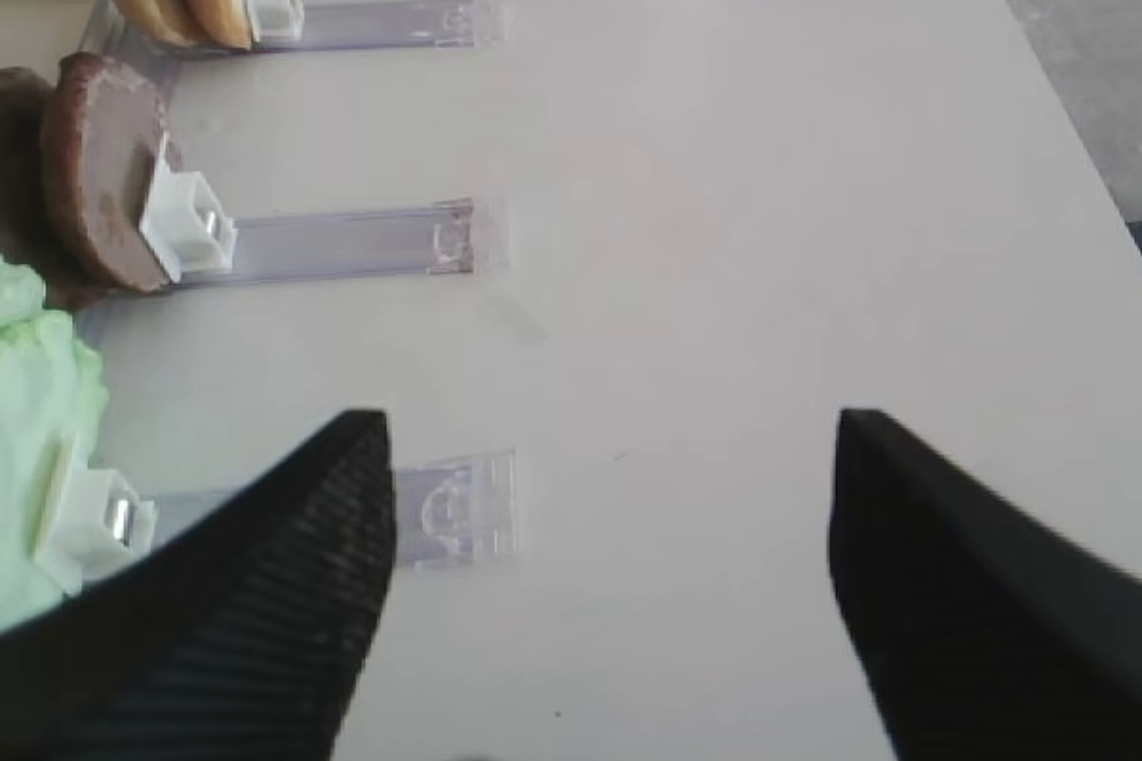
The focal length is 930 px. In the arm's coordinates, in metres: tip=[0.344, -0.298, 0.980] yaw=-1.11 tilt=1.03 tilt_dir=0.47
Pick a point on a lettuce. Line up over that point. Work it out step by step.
Lettuce: at (39, 404)
Spot straight below the gripper: (613, 747)
Error right in the image ≈ -0.156 m
Error up in the image ≈ 0.072 m
Image right, in the arm's axes = (cos(yaw), sin(yaw)) = (cos(-1.11), sin(-1.11)) = (0.445, -0.896)
Image up, in the arm's axes = (-sin(yaw), cos(yaw)) = (0.896, 0.445)
Move = error right * image right + error up * image up = -0.156 * (0.445, -0.896) + 0.072 * (0.896, 0.445) = (-0.005, 0.172) m
New position = tip + move = (0.344, -0.298) + (-0.005, 0.172) = (0.339, -0.126) m
Length of the move = sqrt((-0.005)^2 + 0.172^2) = 0.172 m
Lined up to begin with (within 0.02 m)? 0.172 >= 0.02, so no
